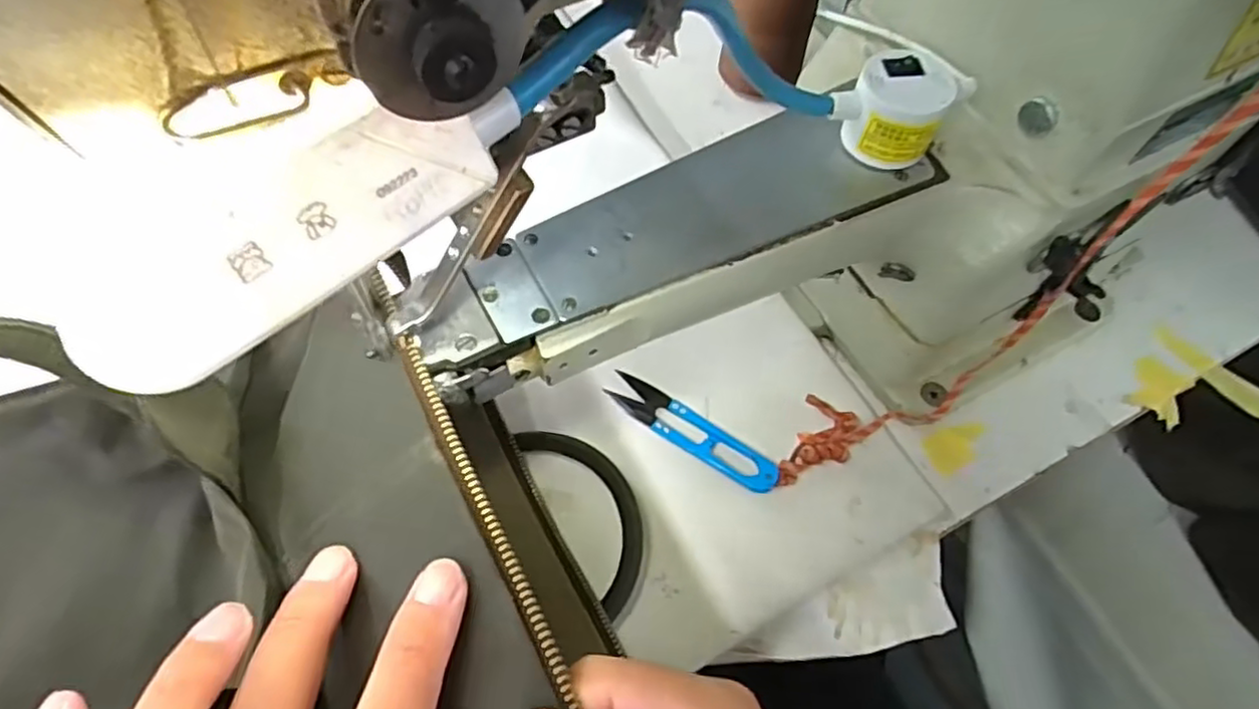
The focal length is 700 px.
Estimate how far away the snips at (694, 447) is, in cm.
36.8
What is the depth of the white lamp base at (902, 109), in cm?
28.1
